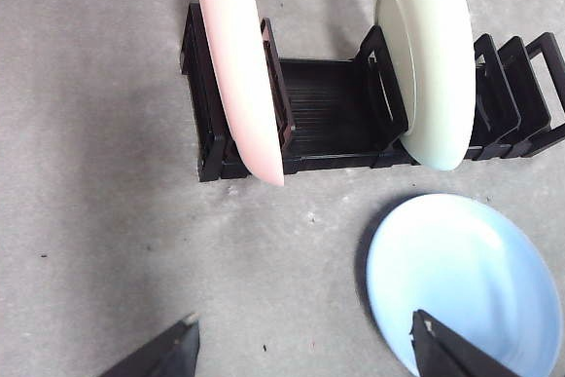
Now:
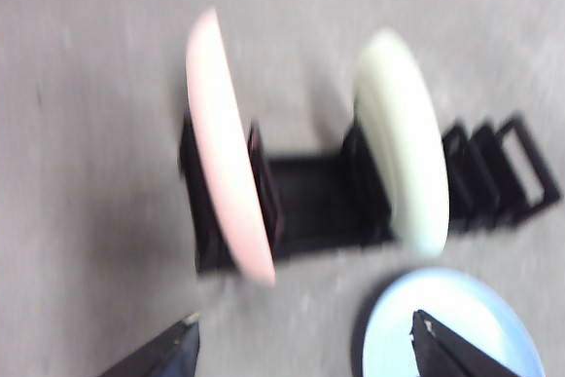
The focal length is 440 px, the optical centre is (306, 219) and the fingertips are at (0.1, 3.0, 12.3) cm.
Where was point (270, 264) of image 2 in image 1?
[281, 178]
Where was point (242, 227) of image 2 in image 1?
[255, 139]
